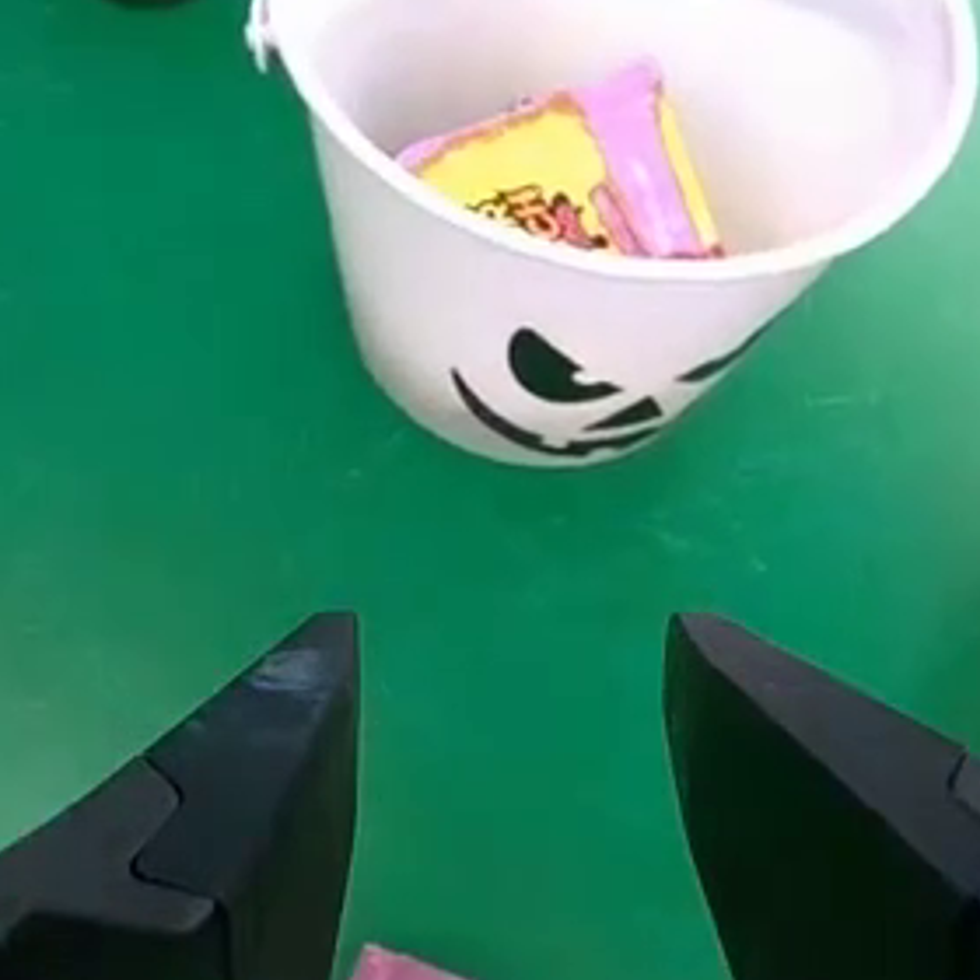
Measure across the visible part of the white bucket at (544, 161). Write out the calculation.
Real size ≈ 12.3 cm
Edges: (320, 161), (950, 161)
Size in the image = 950 - 320 = 630 px
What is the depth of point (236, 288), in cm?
33.2
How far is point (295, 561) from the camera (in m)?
0.299
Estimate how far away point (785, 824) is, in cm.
8.1
